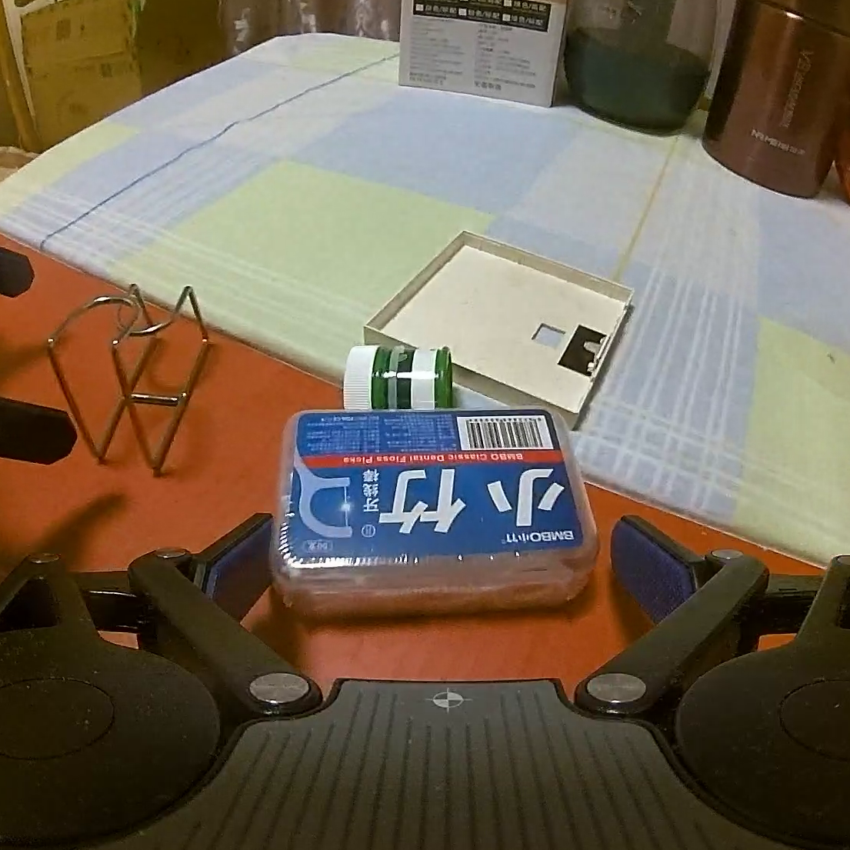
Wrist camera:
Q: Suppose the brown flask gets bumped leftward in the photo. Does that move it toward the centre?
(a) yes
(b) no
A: (a)
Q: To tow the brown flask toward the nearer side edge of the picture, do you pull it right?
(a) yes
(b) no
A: (a)
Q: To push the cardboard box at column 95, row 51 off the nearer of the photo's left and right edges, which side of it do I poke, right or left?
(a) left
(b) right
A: (b)
